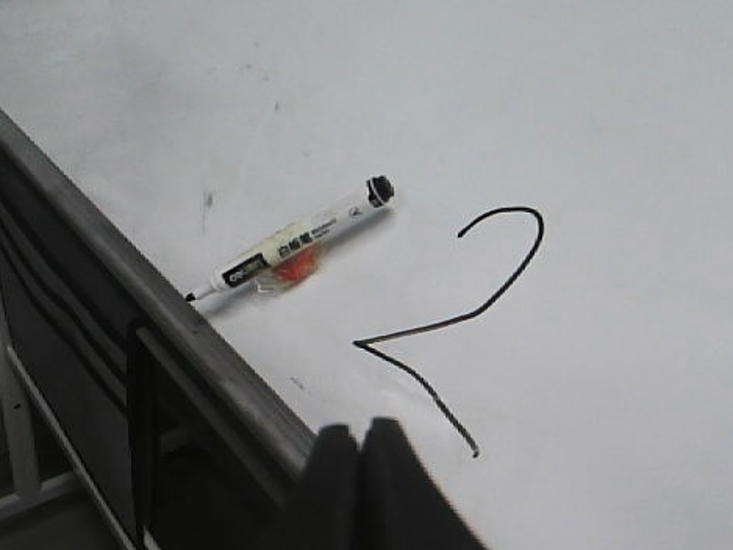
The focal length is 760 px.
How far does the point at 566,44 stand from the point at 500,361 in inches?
6.64

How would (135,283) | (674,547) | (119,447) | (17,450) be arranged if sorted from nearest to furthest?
1. (674,547)
2. (135,283)
3. (119,447)
4. (17,450)

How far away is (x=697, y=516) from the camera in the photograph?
0.917ft

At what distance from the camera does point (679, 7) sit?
0.365 metres

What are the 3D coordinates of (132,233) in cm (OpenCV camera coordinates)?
(-15.8, -2.8, 51.7)

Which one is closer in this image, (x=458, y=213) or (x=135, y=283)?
(x=458, y=213)

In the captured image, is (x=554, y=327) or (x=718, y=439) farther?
(x=554, y=327)

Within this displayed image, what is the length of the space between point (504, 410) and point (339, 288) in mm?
116

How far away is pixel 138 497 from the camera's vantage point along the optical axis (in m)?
0.709

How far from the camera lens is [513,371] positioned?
1.110ft

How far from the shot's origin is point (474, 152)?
1.298 feet

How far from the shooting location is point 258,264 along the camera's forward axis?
417 mm

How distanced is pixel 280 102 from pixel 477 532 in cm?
29.4

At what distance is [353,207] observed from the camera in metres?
0.404

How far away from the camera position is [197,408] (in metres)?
0.495

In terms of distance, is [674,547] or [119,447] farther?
[119,447]

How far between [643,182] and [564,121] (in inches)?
2.12

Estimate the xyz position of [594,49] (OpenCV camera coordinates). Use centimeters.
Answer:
(11.3, -11.2, 38.1)

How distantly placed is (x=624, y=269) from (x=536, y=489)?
10.0cm

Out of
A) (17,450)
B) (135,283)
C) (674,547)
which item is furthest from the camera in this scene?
(17,450)

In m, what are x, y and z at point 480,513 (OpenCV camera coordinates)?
(0.048, 0.100, 0.322)

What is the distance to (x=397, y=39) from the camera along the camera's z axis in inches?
17.99

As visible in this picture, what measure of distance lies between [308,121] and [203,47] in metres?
0.138
